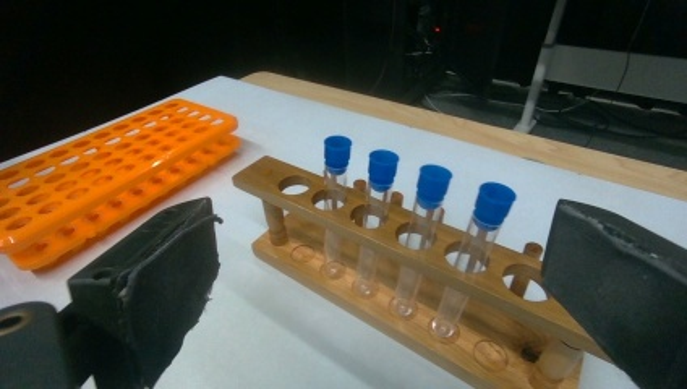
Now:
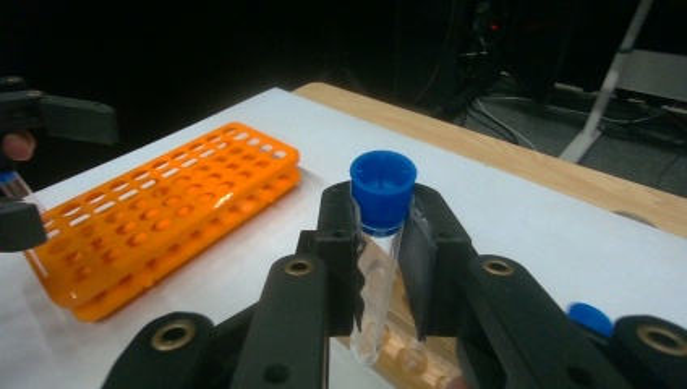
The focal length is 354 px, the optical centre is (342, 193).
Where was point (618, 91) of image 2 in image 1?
[547, 83]
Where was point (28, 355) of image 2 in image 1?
out of view
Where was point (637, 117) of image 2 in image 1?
[566, 106]
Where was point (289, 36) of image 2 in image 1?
[239, 39]
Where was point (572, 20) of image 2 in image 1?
[502, 18]
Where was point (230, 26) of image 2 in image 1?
[178, 29]
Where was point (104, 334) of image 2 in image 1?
[47, 283]
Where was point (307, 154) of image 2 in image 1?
[249, 127]
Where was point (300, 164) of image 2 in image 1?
[240, 134]
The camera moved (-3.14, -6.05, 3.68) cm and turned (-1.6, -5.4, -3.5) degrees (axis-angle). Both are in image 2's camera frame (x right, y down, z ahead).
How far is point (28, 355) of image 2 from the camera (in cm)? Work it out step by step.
Match in image 1: out of view, so can't triangulate
Estimated depth ≈ 27.1 cm
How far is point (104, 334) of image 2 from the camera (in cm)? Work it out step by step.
Match in image 1: (47, 283)
Lens distortion: small
Corrected for the turn = (47, 283) rotated by (1.6, 5.4, 3.5) degrees = (97, 251)
Parallax in y = 251 − 334 = -83 px
Pixels from centre = 251 − 193 = 58 px
Depth = (focal length × move down − pixels from centre × move ahead) ÷ parallax = (354 × (-6.05) − 58 × 3.68) ÷ (-83) = (-2141.7 − 213.44) ÷ (-83) = -2355.14 ÷ (-83) = 28.4 cm
